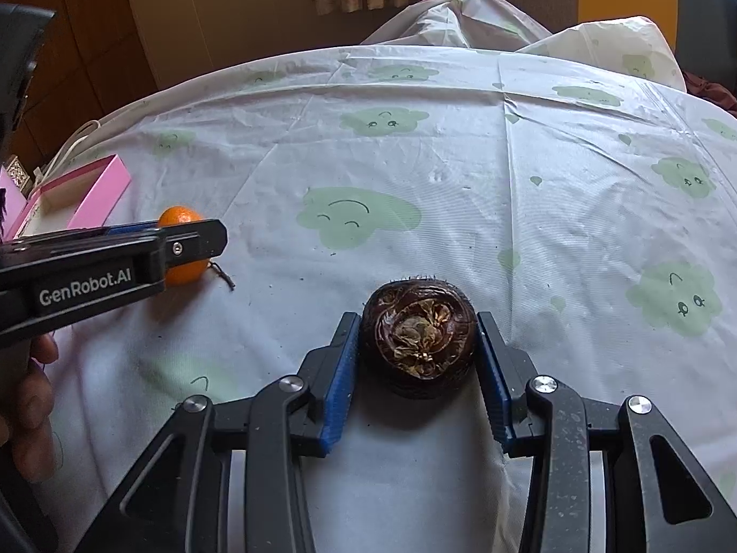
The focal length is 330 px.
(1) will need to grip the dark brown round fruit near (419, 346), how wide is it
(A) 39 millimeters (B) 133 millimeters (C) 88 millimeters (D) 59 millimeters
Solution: A
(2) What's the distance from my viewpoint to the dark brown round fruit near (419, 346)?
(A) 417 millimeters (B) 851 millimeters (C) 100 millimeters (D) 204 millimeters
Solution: C
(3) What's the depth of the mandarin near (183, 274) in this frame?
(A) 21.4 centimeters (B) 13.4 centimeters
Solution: B
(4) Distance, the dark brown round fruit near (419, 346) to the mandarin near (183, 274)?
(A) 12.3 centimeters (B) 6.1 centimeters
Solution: A
